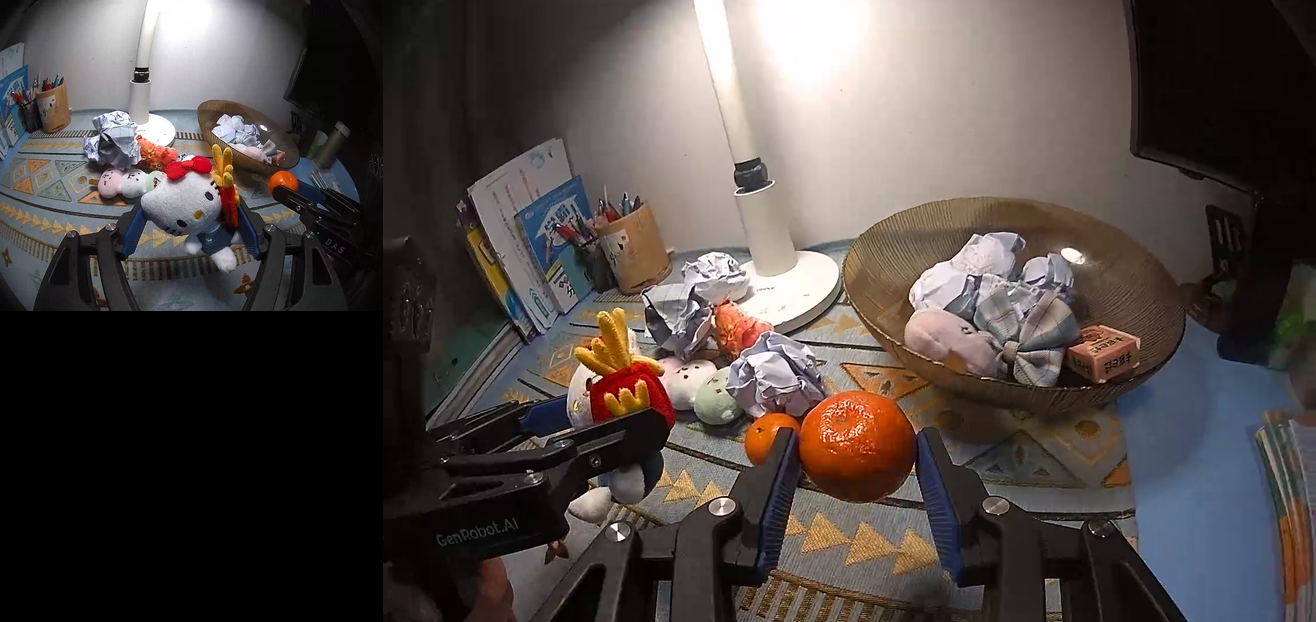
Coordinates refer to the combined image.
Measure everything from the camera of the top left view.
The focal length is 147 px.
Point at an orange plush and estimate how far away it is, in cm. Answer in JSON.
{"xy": [158, 153], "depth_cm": 23.0}
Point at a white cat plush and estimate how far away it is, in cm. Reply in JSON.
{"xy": [184, 210], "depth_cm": 8.6}
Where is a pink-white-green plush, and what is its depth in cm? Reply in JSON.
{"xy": [124, 181], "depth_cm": 19.2}
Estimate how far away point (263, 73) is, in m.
0.345
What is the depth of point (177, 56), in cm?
29.5
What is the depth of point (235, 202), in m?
0.094
